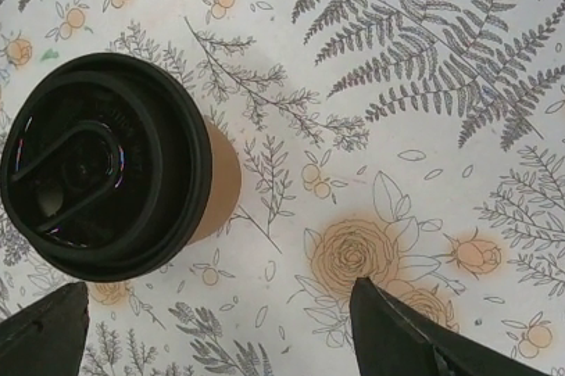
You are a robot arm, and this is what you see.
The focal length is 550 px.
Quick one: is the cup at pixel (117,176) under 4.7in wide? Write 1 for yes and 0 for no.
1

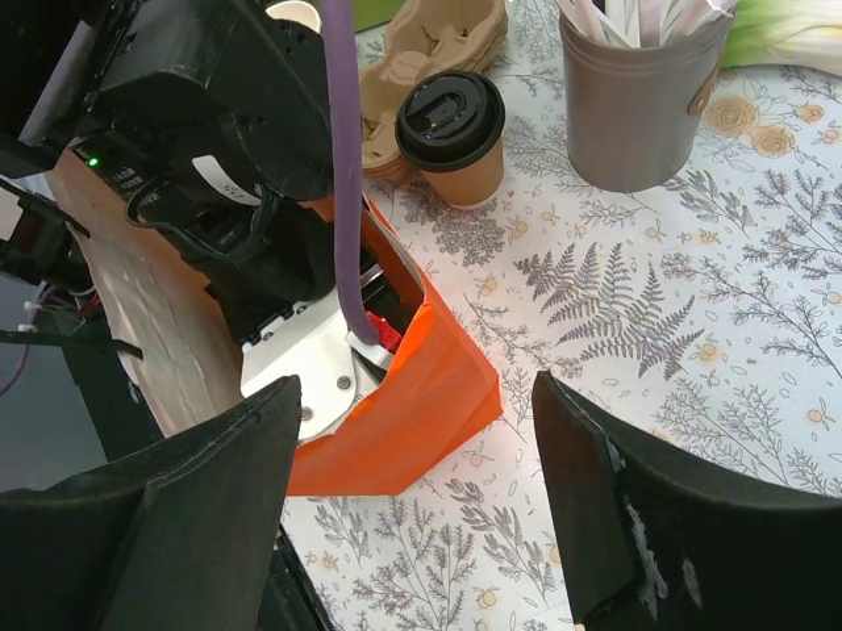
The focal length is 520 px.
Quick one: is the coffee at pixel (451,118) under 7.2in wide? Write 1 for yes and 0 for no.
1

